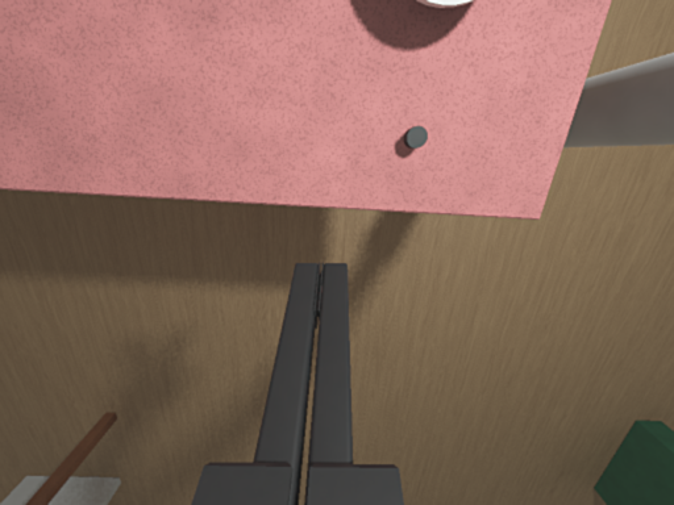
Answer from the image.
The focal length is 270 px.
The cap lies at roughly 241 mm from the camera.
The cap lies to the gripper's right.
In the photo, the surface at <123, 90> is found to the left of the gripper.
